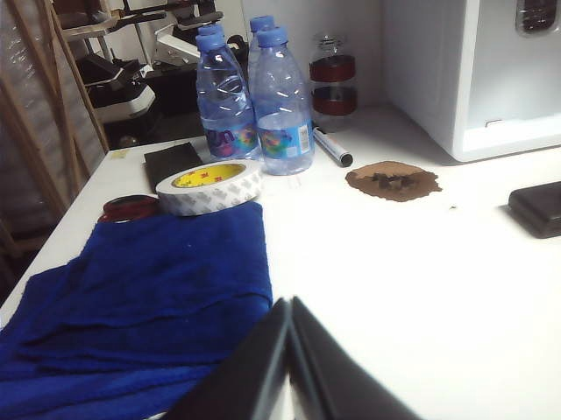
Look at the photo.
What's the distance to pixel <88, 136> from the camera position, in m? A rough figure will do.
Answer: 1.9 m.
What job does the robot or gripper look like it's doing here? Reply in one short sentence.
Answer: It may be folding or handling the cloth on the table, though the gripper isn't holding it yet.
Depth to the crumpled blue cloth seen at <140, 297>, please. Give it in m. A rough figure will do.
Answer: 0.3 m.
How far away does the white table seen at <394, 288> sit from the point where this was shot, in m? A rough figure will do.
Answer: 0.3 m.
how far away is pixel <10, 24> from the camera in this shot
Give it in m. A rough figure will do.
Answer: 1.4 m.
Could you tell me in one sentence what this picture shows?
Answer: A white table holds a blue cloth, a roll of tape, plastic bottles with blue caps, a brown patch with dark bits on it and a few other small items, with a dark blurry gripper at the bottom edge.
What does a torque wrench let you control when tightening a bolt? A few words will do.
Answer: How much turning force is applied
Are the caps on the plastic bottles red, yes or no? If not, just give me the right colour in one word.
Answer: Blue
